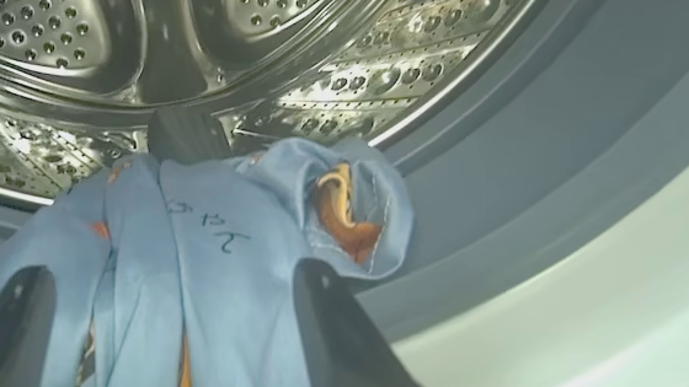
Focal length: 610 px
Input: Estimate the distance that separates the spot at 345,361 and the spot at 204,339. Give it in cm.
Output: 8.1
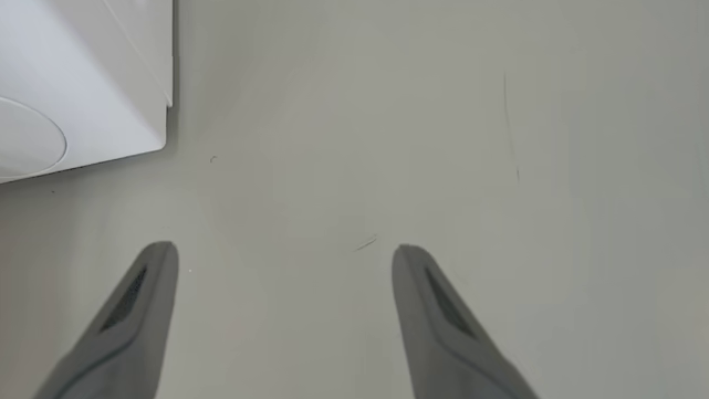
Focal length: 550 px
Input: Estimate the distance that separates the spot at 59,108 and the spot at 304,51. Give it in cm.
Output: 18.4
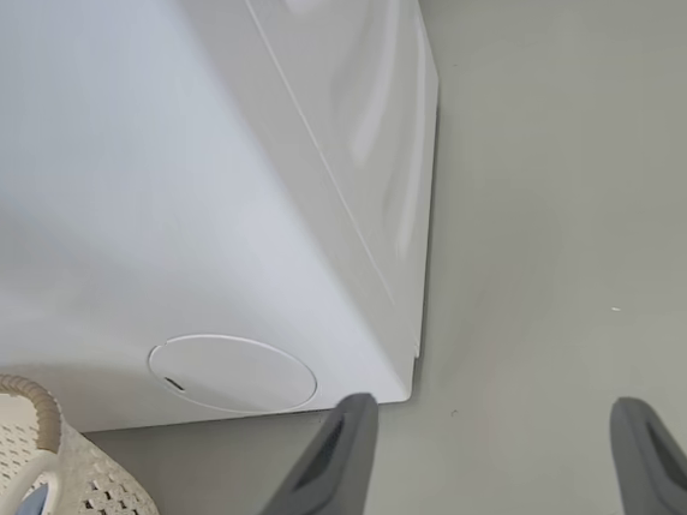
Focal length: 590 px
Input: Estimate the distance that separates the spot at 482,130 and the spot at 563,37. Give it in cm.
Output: 16.7
